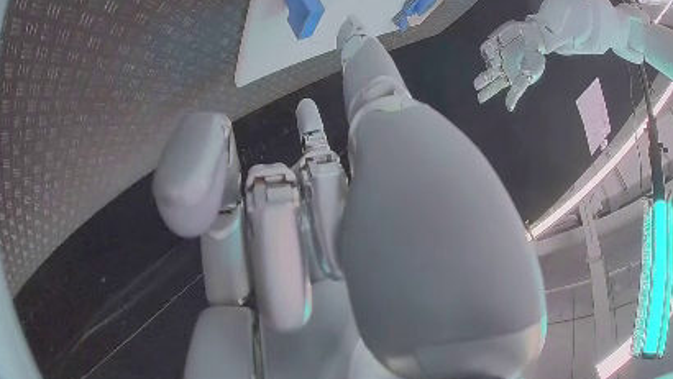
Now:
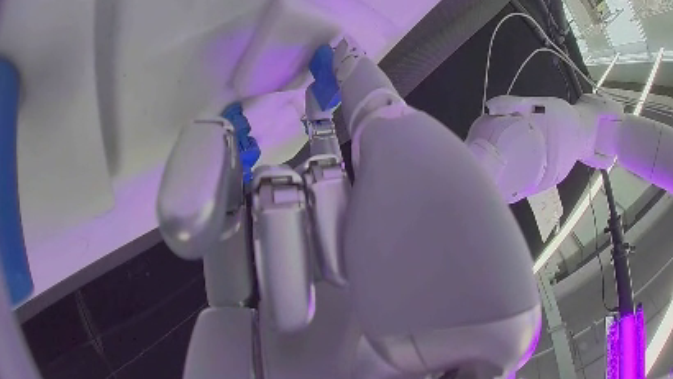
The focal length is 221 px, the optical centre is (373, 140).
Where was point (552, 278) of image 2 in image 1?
[595, 213]
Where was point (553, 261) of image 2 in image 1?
[597, 196]
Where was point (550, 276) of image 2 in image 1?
[593, 211]
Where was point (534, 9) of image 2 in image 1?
out of view
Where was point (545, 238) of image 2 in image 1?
[593, 152]
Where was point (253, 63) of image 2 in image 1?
out of view
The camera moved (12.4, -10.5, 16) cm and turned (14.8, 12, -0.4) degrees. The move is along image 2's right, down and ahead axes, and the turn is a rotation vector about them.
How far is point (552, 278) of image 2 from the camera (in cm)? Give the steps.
In image 1: (595, 213)
Lens distortion: too large to triangulate
Depth by eye ≈ 195.0 cm
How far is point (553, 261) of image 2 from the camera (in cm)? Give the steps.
In image 1: (597, 196)
Lens distortion: too large to triangulate
Depth by eye ≈ 211.4 cm
